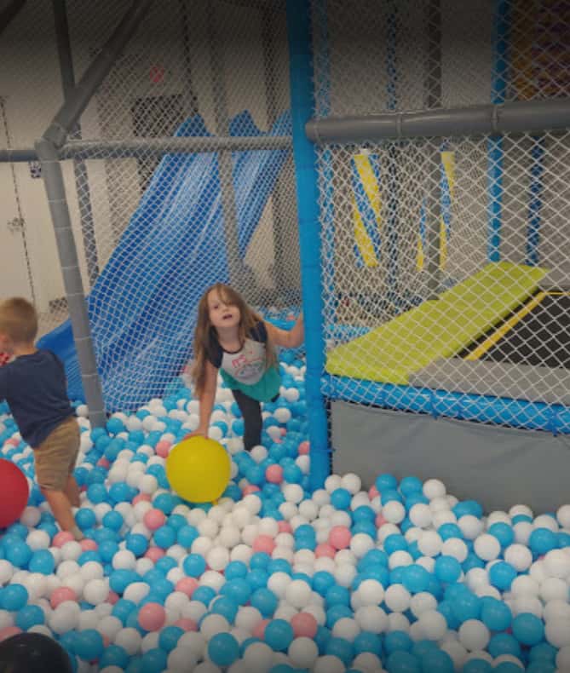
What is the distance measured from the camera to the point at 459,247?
480 cm

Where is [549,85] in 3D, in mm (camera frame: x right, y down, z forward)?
(1761, -1673, 4547)

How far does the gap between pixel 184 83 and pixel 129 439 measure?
3051 millimetres

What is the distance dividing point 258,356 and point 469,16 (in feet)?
11.2

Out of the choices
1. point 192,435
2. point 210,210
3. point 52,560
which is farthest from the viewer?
point 210,210

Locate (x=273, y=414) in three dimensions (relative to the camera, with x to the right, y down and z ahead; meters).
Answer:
(-0.06, 0.40, 3.53)

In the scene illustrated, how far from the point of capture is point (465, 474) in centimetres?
244

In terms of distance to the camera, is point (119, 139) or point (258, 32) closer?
point (119, 139)

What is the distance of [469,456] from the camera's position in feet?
7.88

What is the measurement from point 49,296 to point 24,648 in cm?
568

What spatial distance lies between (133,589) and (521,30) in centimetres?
470

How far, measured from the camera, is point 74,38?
423cm

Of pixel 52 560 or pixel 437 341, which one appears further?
pixel 437 341

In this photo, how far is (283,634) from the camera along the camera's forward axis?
179cm

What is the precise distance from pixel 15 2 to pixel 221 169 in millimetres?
1575

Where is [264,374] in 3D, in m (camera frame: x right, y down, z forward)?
(-0.09, 0.17, 3.02)

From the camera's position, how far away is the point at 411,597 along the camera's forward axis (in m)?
2.00

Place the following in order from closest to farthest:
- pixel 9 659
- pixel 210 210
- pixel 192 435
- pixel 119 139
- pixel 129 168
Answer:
pixel 9 659 < pixel 192 435 < pixel 119 139 < pixel 210 210 < pixel 129 168

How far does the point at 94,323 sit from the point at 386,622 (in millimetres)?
2617

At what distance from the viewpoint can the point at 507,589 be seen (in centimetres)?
204

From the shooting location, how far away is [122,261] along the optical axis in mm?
3938

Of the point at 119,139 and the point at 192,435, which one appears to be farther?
the point at 119,139

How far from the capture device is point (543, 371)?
2.47 metres
